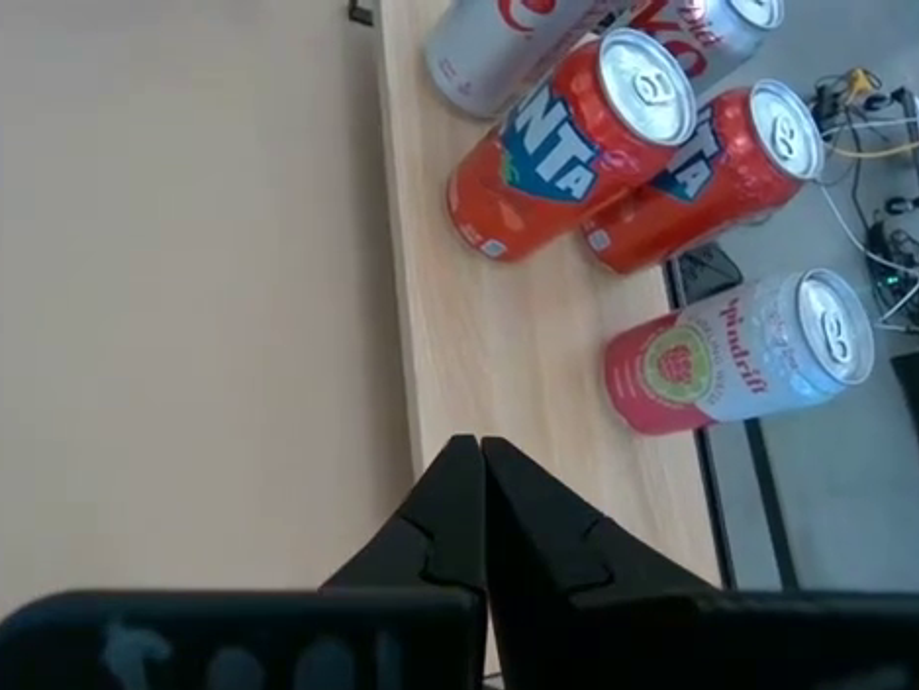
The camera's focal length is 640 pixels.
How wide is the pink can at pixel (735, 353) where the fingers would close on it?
6 centimeters
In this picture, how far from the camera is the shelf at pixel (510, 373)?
35 centimeters
